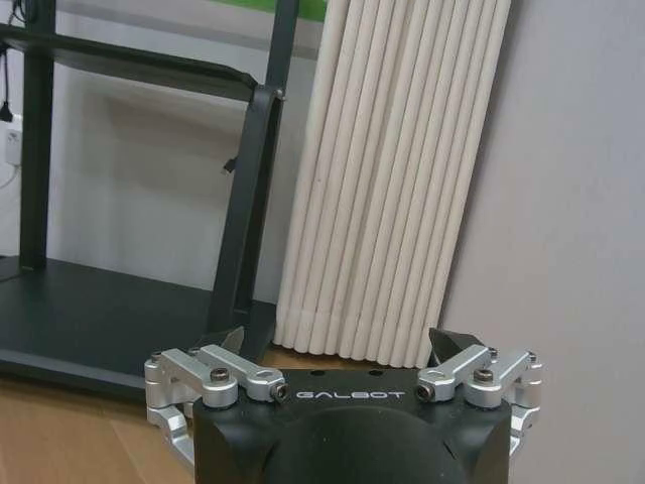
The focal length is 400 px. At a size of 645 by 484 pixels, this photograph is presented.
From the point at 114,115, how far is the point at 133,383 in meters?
0.689

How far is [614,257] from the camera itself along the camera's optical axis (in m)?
0.452

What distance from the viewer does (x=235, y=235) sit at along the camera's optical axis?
727 millimetres

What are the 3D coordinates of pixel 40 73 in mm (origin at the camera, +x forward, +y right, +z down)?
(846, -602, -376)

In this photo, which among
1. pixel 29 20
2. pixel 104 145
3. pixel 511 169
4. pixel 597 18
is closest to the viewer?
pixel 597 18

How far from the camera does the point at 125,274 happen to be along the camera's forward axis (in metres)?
1.020

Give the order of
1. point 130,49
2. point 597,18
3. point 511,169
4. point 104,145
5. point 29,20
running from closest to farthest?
1. point 597,18
2. point 130,49
3. point 511,169
4. point 29,20
5. point 104,145

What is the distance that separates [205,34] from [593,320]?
0.960m

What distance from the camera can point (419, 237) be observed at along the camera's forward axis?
2.849 feet

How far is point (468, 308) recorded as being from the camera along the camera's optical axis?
0.820 m

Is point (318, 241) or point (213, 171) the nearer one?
point (318, 241)

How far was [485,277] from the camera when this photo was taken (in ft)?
2.508

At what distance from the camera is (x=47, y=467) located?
53.5 centimetres

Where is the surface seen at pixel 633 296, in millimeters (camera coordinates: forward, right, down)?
(418, 339, 55)

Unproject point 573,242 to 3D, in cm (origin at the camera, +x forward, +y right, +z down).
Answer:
(52.5, 34.5, -0.5)

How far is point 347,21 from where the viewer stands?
0.794m

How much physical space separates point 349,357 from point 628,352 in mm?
597

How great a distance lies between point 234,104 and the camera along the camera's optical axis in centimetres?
96.4

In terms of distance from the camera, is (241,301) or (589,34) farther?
(241,301)

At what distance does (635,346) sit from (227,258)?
1.955 feet

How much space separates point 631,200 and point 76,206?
1.155m

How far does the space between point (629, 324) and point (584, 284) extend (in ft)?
0.276

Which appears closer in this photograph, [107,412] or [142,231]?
[107,412]
